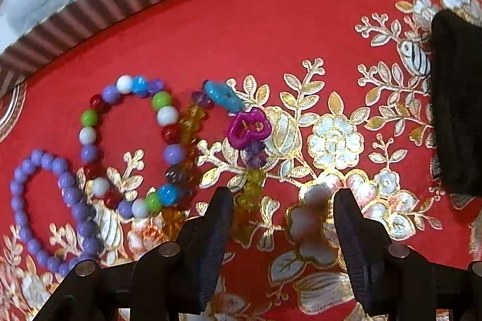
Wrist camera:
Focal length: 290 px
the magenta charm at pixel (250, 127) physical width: 2 cm.
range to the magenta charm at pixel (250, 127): 13 cm.
